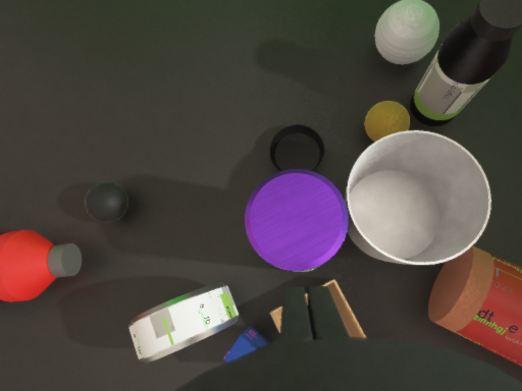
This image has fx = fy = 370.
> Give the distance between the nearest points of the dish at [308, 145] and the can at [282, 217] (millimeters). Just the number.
21
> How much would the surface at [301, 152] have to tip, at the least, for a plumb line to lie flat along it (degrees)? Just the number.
90
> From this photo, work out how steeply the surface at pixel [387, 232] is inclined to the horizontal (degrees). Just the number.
0
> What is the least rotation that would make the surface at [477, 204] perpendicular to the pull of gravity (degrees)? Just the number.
88
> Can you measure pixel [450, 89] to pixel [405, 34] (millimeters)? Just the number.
72
